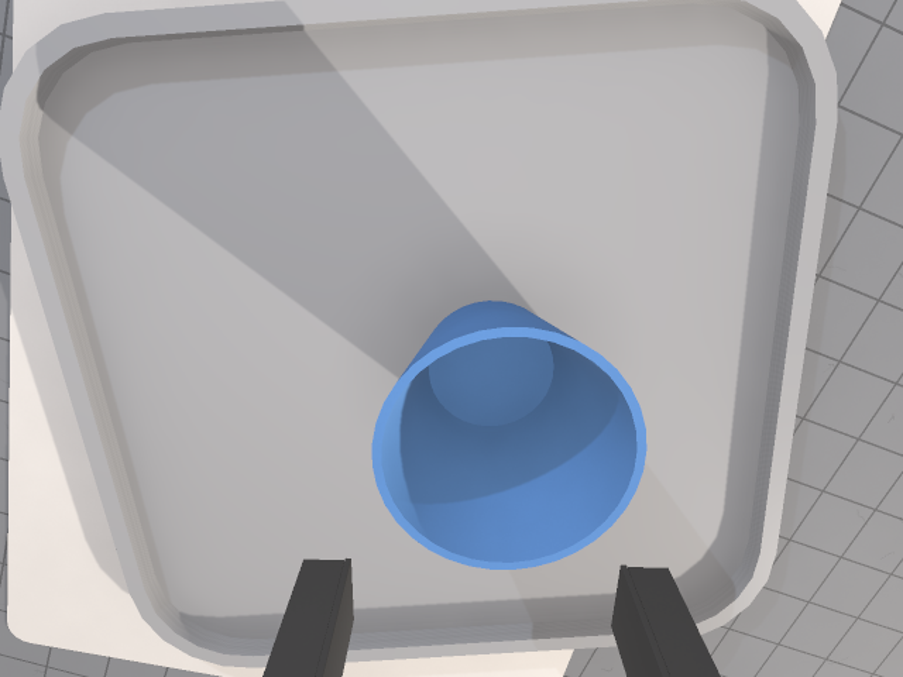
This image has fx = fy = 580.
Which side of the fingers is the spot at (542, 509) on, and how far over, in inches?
1 to the right

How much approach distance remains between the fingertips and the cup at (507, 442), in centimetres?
10

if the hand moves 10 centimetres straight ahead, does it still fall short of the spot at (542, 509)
No.

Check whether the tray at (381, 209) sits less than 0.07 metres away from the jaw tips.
No.

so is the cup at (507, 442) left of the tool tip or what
No.

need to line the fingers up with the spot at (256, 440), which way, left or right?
left

